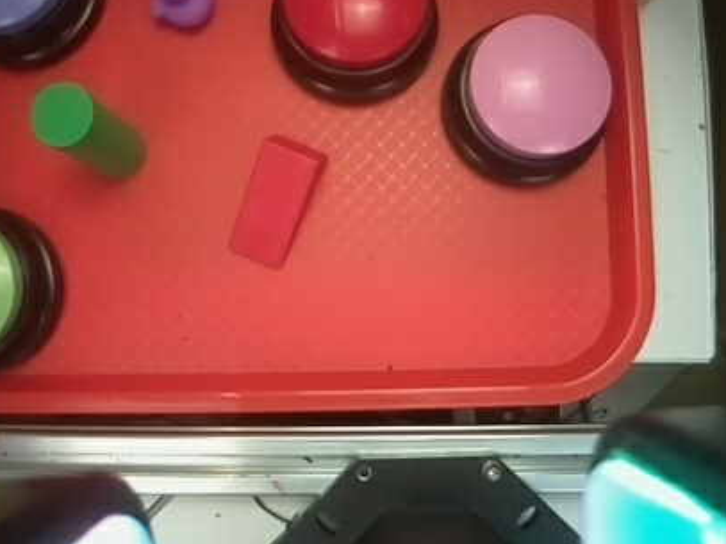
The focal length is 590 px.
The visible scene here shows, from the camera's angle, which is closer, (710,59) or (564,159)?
(564,159)

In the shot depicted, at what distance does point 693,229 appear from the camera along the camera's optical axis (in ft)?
1.053

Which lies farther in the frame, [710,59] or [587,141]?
[710,59]

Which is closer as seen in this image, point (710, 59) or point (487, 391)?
point (487, 391)

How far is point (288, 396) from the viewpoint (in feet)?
0.966

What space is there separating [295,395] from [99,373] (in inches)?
4.22

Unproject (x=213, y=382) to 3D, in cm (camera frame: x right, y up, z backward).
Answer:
(-7.7, -5.7, -30.2)

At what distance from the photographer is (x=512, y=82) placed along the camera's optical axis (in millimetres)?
285

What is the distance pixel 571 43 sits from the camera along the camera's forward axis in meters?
0.288

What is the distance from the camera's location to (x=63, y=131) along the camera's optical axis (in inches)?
10.05

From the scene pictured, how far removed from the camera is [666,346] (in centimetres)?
31.3

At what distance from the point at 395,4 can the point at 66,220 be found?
0.206 meters

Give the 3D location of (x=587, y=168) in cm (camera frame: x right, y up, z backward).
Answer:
(12.2, 5.7, -31.7)

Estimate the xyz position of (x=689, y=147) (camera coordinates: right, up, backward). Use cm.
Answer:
(18.5, 7.1, -32.6)

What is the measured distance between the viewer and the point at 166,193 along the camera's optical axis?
1.043 ft

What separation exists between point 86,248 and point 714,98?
365 mm

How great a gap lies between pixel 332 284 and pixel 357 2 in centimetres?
14.1

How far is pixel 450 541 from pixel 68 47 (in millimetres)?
316

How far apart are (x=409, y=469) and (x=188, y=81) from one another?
23.5 cm

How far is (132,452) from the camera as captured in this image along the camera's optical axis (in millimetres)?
285

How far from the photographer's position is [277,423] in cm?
30.0
